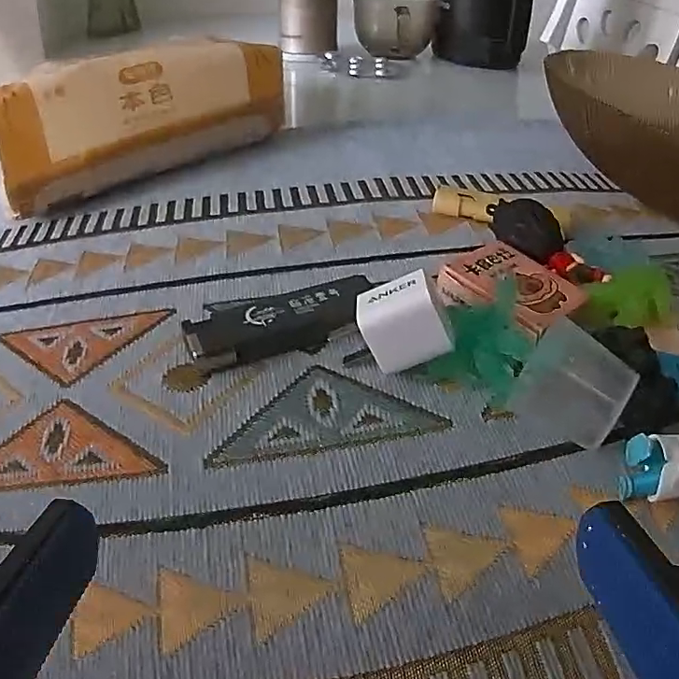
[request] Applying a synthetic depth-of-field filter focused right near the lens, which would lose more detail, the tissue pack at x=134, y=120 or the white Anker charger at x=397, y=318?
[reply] The tissue pack
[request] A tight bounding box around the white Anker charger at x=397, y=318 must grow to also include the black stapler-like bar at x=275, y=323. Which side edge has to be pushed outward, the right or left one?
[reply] Left
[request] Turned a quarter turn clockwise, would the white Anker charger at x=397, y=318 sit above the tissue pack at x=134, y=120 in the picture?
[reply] No
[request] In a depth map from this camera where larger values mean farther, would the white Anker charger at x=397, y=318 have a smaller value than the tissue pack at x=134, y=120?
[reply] Yes
